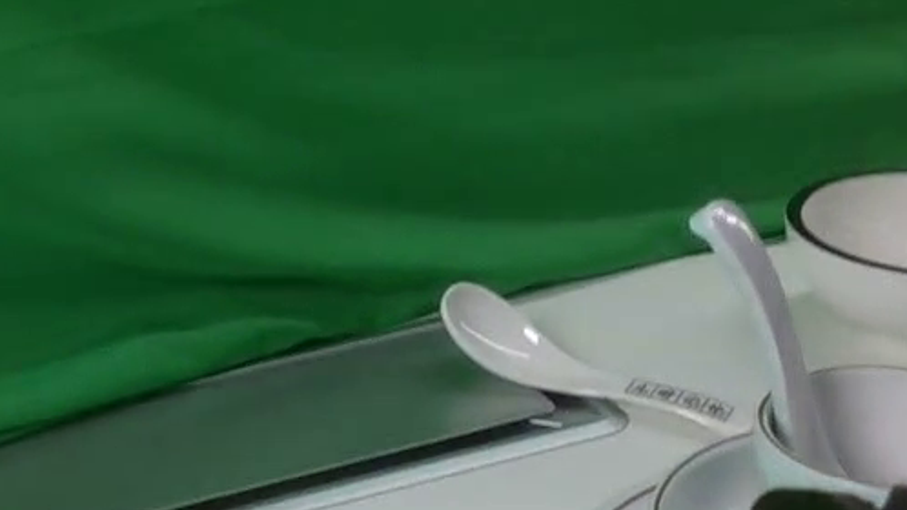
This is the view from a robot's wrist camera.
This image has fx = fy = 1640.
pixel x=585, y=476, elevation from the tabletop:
0 millimeters
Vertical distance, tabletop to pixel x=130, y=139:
109 millimeters
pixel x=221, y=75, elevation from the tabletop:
128 millimeters
